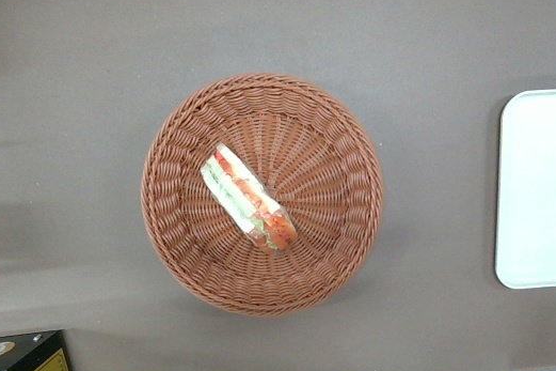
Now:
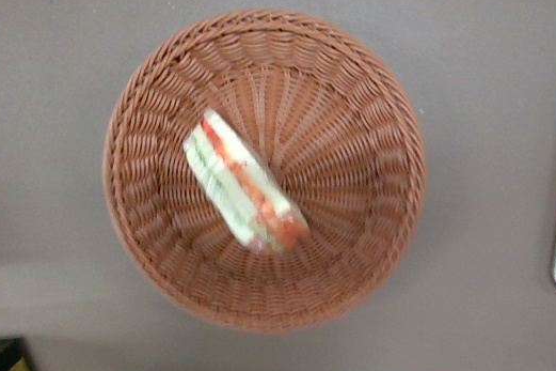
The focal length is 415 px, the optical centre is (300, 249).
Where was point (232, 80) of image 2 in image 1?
[237, 123]
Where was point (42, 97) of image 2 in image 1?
[95, 137]
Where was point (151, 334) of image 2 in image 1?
[168, 327]
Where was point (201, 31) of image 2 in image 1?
[216, 88]
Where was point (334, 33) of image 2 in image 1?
[311, 88]
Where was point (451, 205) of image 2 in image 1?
[409, 216]
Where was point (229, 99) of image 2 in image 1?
[235, 137]
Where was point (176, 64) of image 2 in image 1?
[198, 111]
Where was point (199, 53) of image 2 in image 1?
[214, 104]
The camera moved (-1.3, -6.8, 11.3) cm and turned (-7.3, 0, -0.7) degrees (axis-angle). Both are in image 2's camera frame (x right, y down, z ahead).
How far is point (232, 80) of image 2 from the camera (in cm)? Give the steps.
In image 1: (237, 123)
Lens distortion: small
Corrected for the turn = (237, 123) rotated by (7.3, 0, 0.7) degrees = (236, 62)
Shift in y = 62 - 80 = -18 px
Pixels from centre = 62 - 249 = -187 px
Depth = (focal length * move down - pixels from centre * move ahead) / shift = (415 * (-6.8) - (-187) * 11.3) / (-18) = (-2822 - (-2113.1)) / (-18) = -708.9 / (-18) = 39.4 cm
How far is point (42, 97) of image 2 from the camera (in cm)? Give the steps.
In image 1: (95, 137)
Lens distortion: small
Corrected for the turn = (95, 137) rotated by (7.3, 0, 0.7) degrees = (88, 75)
Shift in x = 88 - 42 = 46 px
Pixels from centre = 88 - 300 = -212 px
Depth = (focal length * move right - pixels from centre * move ahead) / shift = (415 * (-1.3) - (-212) * 11.3) / 46 = (-539.5 - (-2395.6)) / 46 = 1856.1 / 46 = 40.4 cm
